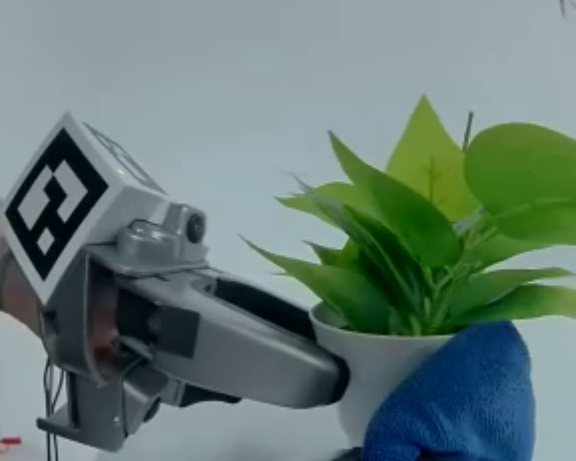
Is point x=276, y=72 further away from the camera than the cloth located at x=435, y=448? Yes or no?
Yes
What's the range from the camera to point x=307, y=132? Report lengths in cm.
82.8 centimeters
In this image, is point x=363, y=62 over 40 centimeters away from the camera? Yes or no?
Yes
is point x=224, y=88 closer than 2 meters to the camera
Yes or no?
Yes
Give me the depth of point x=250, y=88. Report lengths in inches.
32.2 inches
